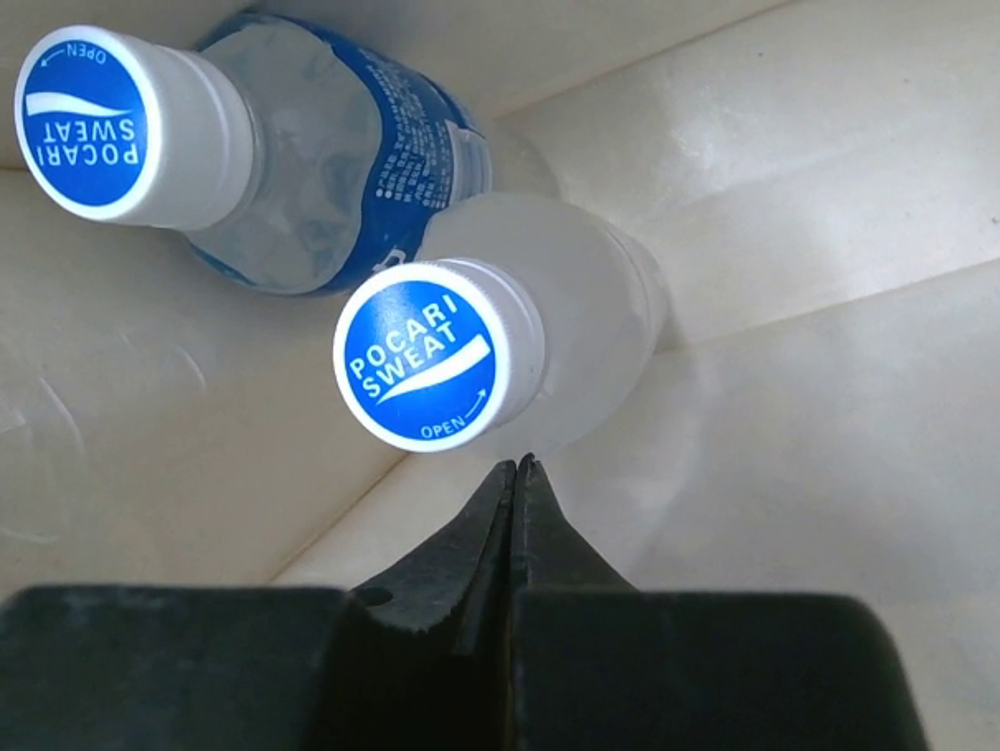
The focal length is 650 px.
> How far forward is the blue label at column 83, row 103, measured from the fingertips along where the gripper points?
~1.8 centimeters
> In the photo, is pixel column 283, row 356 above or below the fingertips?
Above
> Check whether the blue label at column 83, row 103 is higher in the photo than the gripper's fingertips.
Yes
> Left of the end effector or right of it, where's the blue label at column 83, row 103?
Left
